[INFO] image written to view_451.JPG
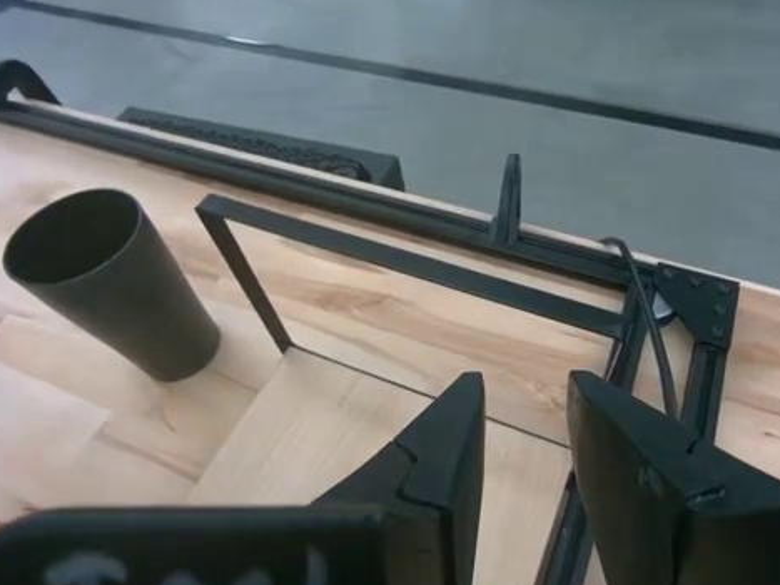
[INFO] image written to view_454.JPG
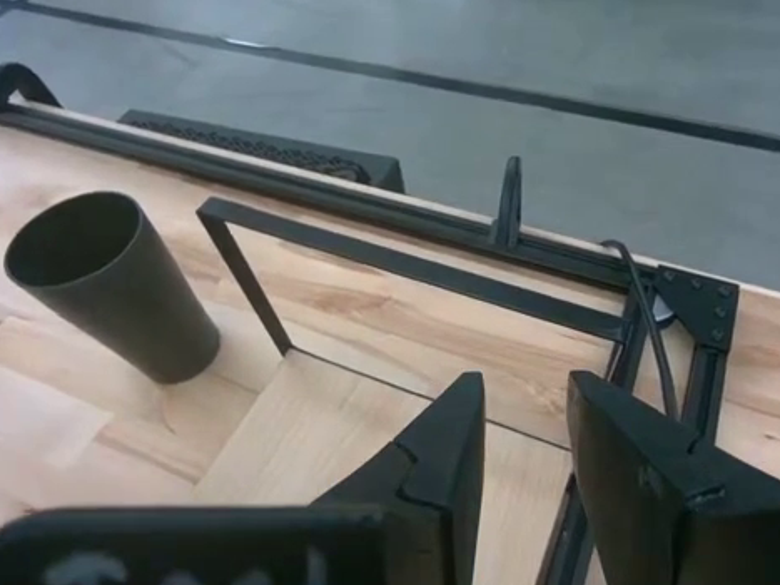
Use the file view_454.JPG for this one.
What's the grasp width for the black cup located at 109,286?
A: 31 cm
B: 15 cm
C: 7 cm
C: 7 cm
